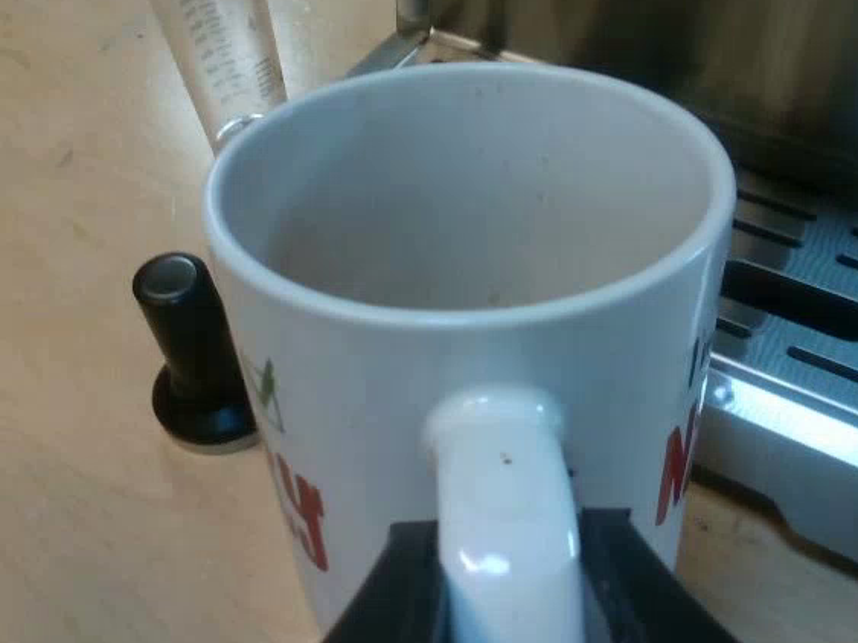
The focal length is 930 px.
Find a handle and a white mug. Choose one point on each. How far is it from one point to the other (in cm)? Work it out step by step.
Handle: pixel (506, 511), depth ≈ 10.3 cm
White mug: pixel (468, 255), depth ≈ 19.2 cm
Offset in the image plane ≈ 4.0 cm
Depth offset = 19.2 − 10.3 = 8.9 cm
Straight-line distance = √(offset in the image plane² + depth offset²) = √(4.0² + 8.9²) = 9.8 cm
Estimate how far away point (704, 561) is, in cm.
31.3
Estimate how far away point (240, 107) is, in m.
0.42
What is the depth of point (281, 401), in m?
0.14
